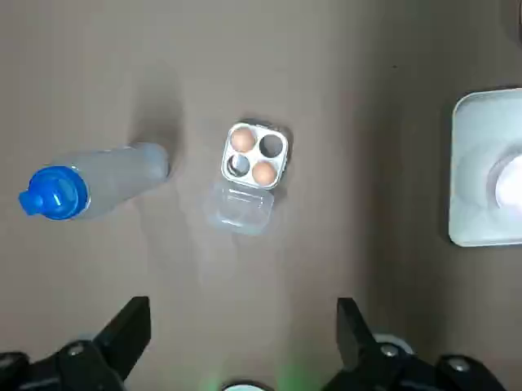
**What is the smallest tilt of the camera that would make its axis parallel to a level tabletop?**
About 77 deg

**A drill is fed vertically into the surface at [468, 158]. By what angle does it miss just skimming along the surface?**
About 90 deg

